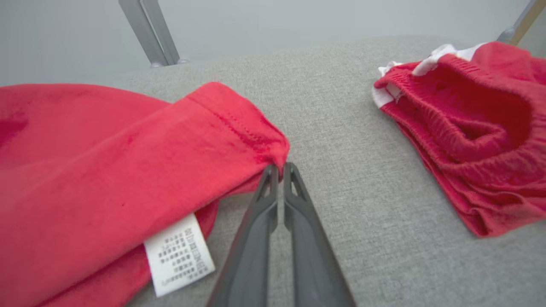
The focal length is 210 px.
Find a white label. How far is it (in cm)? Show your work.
Pixel: (179, 253)
Edges: (149, 266), (205, 243)
Size in pixels = sqrt((205 - 149)^2 + (266 - 243)^2) = 61 px
Actual size ≈ 2.6 cm
Depth = focal length * actual size / size in pixels = 210 * 2.6 / 61 = 9.0 cm
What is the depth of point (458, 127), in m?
0.122
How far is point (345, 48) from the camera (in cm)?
26.2
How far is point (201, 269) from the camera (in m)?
0.091
